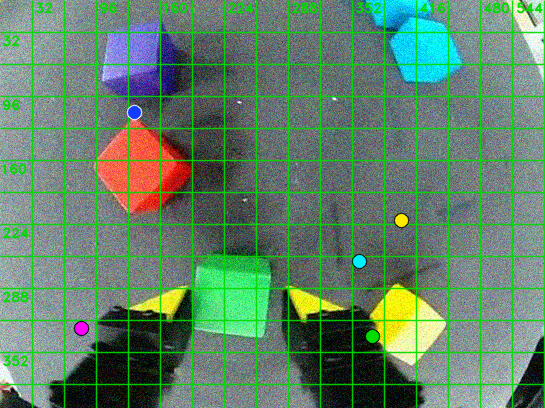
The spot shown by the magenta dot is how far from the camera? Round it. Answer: I'd estimate 0.12 m.
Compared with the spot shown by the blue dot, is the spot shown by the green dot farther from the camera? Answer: no
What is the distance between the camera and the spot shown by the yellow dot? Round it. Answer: 0.13 m or so.
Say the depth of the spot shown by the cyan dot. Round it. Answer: I'd say 0.13 m.
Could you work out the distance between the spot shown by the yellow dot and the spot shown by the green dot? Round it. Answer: My estimate is 0.08 m.
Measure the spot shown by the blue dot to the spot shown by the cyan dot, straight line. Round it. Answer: I'd say 0.15 m.
